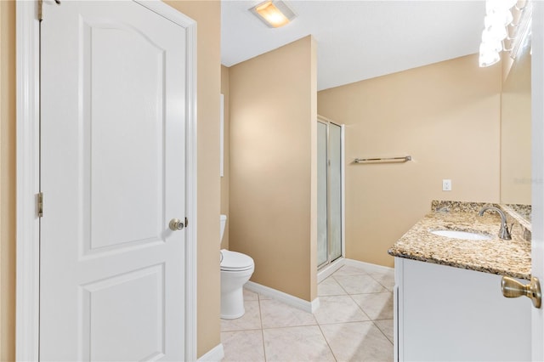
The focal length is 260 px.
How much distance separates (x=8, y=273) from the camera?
0.89 m

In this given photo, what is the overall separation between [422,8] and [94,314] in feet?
8.62

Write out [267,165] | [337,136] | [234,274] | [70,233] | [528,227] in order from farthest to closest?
[337,136]
[267,165]
[234,274]
[528,227]
[70,233]

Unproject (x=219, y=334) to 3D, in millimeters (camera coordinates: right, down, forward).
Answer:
(-323, 948, 1593)

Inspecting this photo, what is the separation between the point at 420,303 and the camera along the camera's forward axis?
3.62ft

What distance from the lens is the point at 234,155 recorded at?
277 cm

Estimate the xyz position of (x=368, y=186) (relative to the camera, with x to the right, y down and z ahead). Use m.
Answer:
(1.16, 0.07, 3.10)

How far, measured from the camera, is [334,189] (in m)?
3.14

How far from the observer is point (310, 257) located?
7.26ft

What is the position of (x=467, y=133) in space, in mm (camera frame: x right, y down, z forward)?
(1884, -456, 2490)

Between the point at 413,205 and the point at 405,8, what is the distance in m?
1.87

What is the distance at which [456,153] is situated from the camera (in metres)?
2.55

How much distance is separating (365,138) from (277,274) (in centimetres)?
188

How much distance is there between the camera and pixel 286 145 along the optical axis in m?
2.35

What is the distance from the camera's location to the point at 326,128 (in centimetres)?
297

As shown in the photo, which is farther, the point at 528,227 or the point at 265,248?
the point at 265,248

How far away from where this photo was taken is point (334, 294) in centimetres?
251

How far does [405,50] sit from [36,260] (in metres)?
2.97

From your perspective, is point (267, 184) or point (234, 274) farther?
point (267, 184)

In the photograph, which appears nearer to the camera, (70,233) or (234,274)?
(70,233)

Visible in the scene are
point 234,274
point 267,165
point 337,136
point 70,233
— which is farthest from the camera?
point 337,136

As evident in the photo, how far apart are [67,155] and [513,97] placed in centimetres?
262

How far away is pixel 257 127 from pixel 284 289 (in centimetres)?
156
